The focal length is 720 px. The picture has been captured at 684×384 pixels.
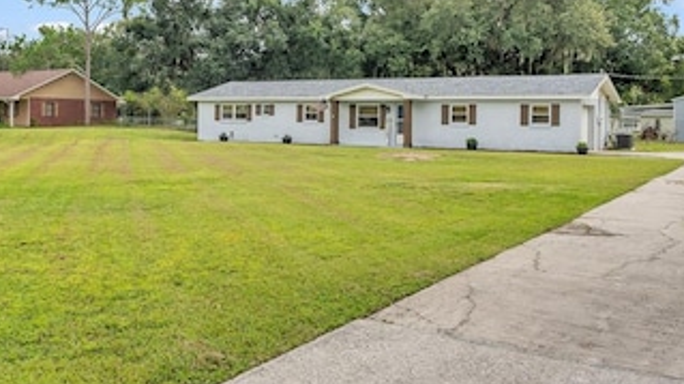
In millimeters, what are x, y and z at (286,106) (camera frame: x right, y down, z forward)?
(-2664, -4059, 33522)

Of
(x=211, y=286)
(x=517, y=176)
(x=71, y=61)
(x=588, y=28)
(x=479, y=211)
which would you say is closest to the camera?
(x=211, y=286)

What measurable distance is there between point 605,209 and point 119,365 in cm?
946

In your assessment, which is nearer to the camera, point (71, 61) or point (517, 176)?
point (517, 176)

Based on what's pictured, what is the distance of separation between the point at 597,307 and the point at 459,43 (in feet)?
121

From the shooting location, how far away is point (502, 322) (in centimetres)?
543

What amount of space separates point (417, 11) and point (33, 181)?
32.7 metres

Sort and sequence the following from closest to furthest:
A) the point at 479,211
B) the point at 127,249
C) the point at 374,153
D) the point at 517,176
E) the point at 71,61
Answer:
the point at 127,249, the point at 479,211, the point at 517,176, the point at 374,153, the point at 71,61

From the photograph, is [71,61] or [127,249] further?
[71,61]

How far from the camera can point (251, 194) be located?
1252 cm

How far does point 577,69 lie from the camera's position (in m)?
46.7

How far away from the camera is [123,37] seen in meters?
48.1

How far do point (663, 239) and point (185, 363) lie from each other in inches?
274

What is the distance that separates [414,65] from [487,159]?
2316cm

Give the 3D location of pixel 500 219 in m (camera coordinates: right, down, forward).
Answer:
(2.15, 0.35, 10.41)

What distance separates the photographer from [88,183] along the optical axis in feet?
44.9

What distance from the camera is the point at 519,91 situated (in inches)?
1176

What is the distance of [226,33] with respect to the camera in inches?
1710

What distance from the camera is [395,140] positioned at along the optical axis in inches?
1240

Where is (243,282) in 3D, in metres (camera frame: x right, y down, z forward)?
(-0.86, 0.76, 6.22)

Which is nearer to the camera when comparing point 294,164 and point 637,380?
point 637,380

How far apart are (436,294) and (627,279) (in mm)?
2021

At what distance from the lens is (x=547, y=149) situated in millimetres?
29406
